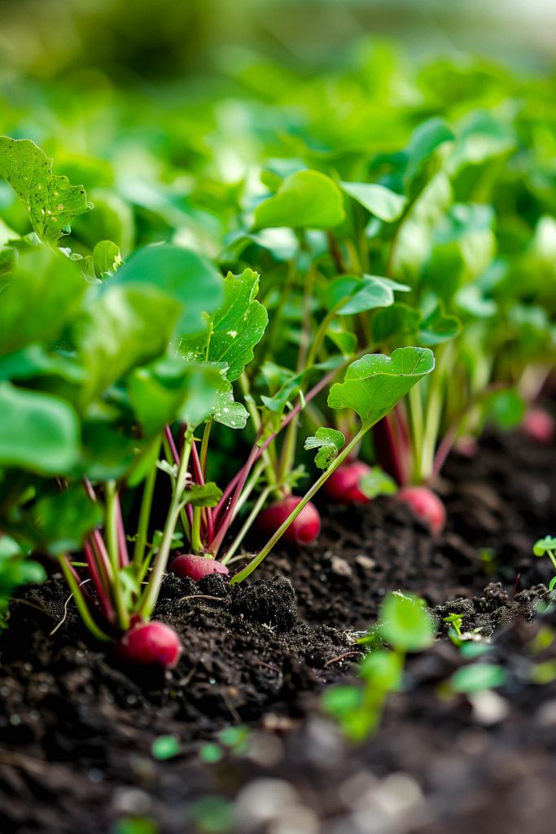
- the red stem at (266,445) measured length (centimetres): 8.9
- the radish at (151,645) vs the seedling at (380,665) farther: radish
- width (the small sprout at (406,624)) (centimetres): 2.0
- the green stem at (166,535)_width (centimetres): 0.4
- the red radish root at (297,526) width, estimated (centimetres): 2.9
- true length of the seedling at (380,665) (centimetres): 4.9
